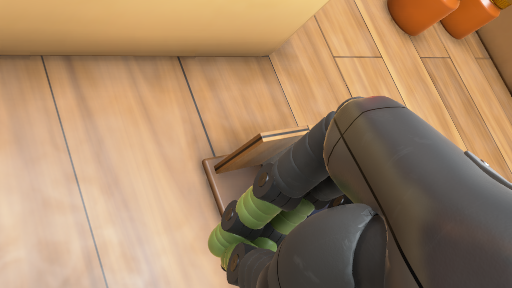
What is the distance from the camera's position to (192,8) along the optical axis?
38.1 centimetres

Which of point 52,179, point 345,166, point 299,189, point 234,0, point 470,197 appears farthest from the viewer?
point 234,0

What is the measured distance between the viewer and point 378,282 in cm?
9.2

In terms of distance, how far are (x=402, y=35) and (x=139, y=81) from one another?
595 mm

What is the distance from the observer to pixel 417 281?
78 mm

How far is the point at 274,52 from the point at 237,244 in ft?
1.40

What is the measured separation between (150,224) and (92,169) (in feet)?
0.22

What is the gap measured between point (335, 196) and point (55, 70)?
301 mm

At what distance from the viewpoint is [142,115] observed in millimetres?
404

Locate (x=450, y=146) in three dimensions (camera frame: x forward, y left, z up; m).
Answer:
(0.107, -0.050, -0.001)

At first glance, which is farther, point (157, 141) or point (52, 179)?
point (157, 141)

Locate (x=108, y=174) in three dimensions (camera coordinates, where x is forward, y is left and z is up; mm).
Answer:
(360, 128, -26)

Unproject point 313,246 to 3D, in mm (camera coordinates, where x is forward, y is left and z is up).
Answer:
(103, -14, -25)

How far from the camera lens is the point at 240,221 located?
0.18 meters

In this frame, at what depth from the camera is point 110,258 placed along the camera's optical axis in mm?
333

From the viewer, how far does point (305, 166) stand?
152mm

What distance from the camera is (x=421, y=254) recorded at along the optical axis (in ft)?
0.26

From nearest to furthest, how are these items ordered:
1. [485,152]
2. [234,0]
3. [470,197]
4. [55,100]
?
[470,197] < [55,100] < [234,0] < [485,152]

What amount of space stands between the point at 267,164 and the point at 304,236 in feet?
0.21

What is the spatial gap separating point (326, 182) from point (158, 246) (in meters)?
0.23

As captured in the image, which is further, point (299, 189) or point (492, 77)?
point (492, 77)

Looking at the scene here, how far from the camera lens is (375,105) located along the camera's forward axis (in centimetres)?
12.9

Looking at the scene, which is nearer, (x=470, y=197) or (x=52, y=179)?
(x=470, y=197)
